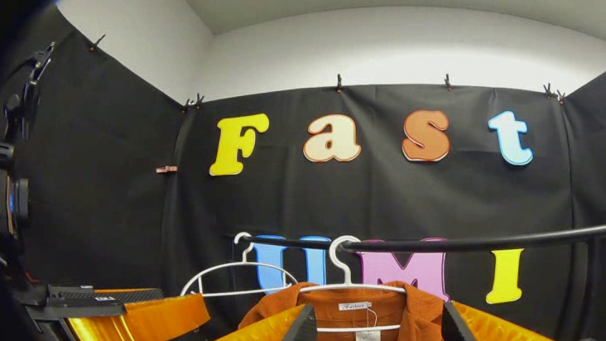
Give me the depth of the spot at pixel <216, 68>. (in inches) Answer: ~72.4 inches.
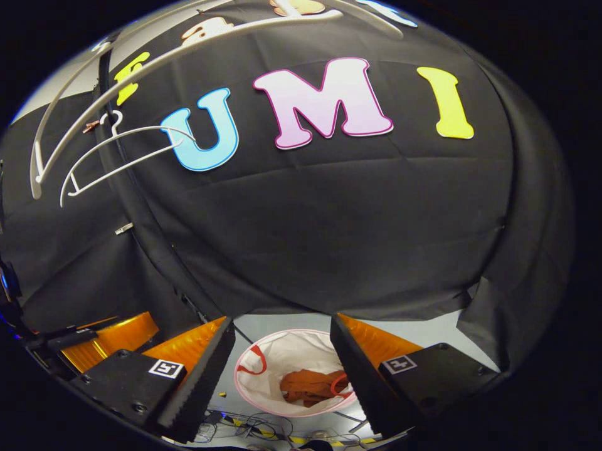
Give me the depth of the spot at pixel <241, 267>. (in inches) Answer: ~30.3 inches.
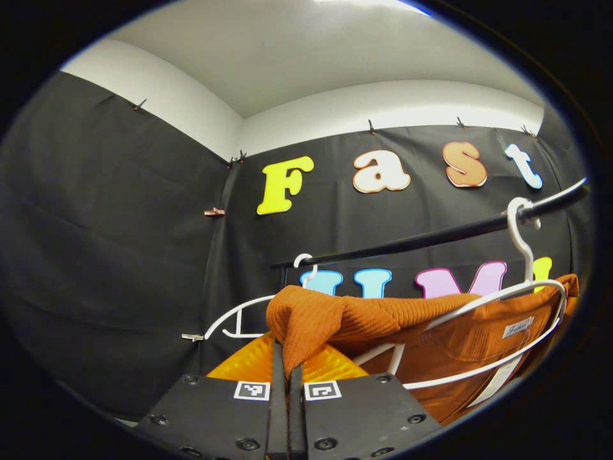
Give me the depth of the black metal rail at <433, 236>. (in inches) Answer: ~8.0 inches.
